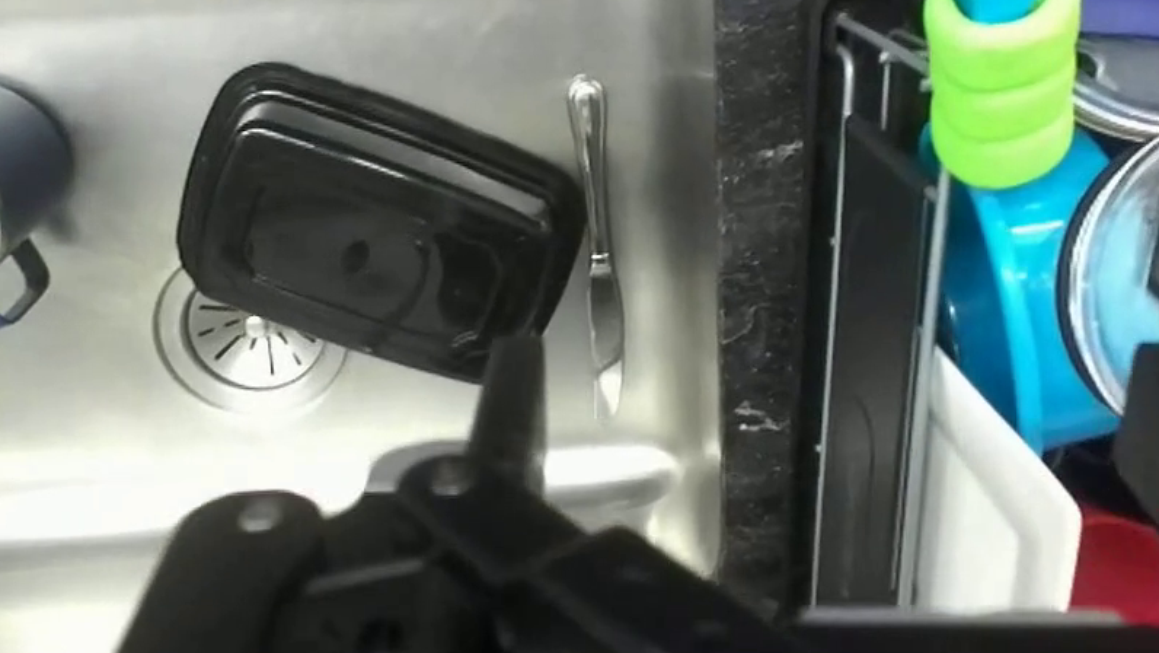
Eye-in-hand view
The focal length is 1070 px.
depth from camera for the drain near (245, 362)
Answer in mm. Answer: approx. 674 millimeters
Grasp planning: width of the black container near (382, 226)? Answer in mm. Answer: approx. 147 millimeters
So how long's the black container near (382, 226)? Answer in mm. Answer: approx. 221 millimeters
